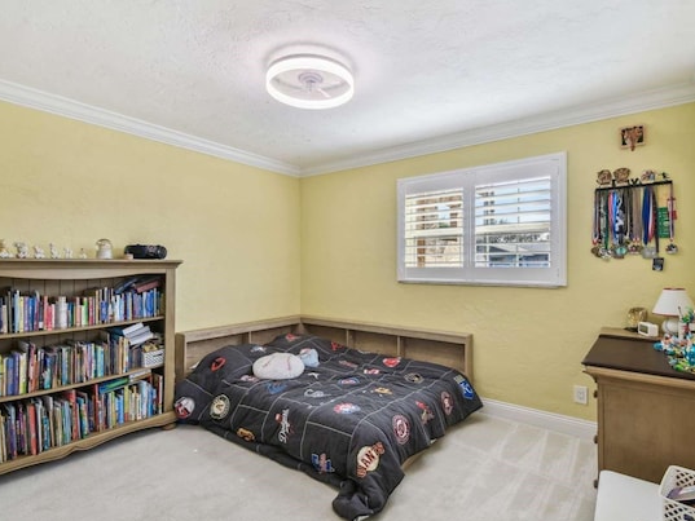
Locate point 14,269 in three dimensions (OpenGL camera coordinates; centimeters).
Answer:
(-192, -5, -226)

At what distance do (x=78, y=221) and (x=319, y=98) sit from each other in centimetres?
198

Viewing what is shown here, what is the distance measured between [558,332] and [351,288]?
6.54ft

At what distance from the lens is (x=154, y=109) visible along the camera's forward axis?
2817mm

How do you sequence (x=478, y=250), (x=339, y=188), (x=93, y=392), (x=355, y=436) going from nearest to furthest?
(x=355, y=436) < (x=93, y=392) < (x=478, y=250) < (x=339, y=188)

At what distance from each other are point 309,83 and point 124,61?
102 centimetres

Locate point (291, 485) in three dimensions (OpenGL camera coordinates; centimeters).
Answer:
(-31, -128, -221)

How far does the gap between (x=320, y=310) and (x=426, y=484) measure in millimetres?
2399

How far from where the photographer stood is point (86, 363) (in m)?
2.59

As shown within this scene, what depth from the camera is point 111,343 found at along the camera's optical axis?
9.06ft

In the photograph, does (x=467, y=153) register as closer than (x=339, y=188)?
Yes

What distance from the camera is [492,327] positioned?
125 inches

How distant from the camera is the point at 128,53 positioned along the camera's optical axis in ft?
6.74

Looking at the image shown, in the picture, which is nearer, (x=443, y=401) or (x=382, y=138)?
(x=443, y=401)

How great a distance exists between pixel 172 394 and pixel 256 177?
2218 millimetres

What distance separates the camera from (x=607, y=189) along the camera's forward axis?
2651 millimetres

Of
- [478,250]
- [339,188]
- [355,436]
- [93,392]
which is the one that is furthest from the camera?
[339,188]

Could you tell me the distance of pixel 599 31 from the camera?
1.82 metres

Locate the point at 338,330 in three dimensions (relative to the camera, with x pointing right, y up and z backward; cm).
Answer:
(-9, -75, -417)

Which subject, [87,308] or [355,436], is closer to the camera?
[355,436]

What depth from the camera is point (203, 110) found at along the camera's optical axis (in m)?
2.83

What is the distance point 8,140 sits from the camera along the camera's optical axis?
249 centimetres

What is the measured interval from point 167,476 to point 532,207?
3.08m
